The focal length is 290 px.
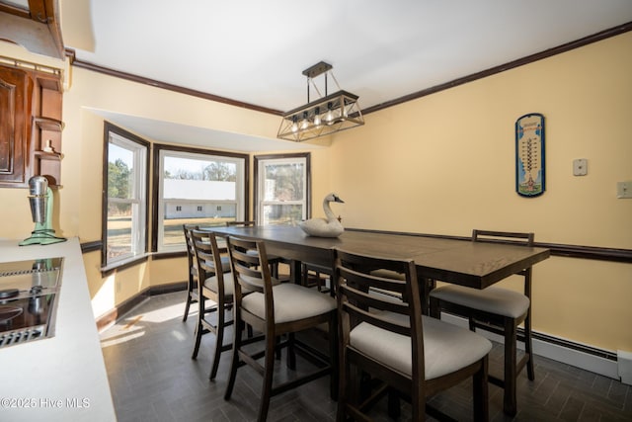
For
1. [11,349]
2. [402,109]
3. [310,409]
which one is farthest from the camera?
[402,109]

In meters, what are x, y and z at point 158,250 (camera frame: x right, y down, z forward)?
(-2.04, 0.51, 3.75)

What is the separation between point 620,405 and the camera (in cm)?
172

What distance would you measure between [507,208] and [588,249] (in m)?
0.62

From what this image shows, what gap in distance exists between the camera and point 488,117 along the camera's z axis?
106 inches

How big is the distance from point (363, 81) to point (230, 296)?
240 cm

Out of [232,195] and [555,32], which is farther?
[232,195]

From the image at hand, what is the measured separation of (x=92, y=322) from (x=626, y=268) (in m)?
3.01

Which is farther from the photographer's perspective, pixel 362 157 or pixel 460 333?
pixel 362 157

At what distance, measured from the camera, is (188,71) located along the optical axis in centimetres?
275

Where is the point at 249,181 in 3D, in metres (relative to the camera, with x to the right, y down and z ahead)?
(-1.03, -0.46, 4.50)

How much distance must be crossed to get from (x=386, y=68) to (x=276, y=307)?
2.34 m

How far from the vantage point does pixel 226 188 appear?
4395 millimetres

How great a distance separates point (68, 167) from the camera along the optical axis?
2430 mm

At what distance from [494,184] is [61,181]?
3754mm

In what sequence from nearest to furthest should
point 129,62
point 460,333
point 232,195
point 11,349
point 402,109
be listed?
point 11,349 → point 460,333 → point 129,62 → point 402,109 → point 232,195

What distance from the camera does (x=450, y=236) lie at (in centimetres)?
297

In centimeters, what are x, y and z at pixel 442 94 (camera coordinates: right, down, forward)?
(132, -122, 302)

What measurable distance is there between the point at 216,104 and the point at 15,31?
96.8 inches

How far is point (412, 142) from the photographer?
3.32 metres

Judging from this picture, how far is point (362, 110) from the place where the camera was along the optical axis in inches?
150

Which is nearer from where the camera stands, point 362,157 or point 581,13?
point 581,13

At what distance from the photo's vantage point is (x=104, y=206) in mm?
2811
